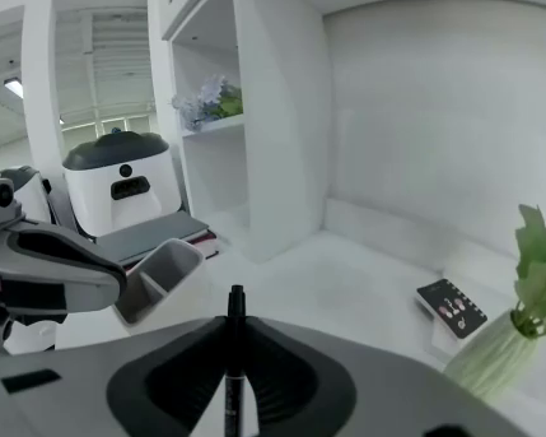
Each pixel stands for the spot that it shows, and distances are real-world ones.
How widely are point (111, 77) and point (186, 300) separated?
4137 millimetres

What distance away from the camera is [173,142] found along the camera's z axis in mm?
1046

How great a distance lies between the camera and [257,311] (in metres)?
0.254

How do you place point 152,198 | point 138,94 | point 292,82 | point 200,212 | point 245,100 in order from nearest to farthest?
point 245,100 < point 292,82 < point 200,212 < point 152,198 < point 138,94

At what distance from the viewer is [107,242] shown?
0.960ft

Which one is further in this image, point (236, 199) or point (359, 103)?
point (236, 199)

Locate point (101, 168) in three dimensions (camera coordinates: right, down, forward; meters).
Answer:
(-0.650, -0.201, 0.550)

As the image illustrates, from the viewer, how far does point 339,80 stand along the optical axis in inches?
14.32

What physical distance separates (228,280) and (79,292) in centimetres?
24.7

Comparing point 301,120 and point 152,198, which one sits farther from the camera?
point 152,198

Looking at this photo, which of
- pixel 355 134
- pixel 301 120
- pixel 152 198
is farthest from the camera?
pixel 152 198

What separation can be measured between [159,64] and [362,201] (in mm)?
1418

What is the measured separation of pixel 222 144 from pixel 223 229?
24.3 cm

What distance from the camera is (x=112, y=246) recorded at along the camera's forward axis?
0.924 ft

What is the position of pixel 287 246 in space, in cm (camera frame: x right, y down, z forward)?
(2.9, 5.7, 39.5)

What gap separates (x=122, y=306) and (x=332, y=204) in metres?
0.454

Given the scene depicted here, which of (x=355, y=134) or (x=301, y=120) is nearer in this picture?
(x=301, y=120)

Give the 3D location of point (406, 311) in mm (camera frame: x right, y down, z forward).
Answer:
(201, 133, 247)

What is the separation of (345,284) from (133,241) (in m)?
0.390

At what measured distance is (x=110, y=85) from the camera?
233.6cm

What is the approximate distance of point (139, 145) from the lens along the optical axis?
0.652m

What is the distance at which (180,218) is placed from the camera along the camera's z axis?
40.0 cm

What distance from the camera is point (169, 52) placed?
1.111ft
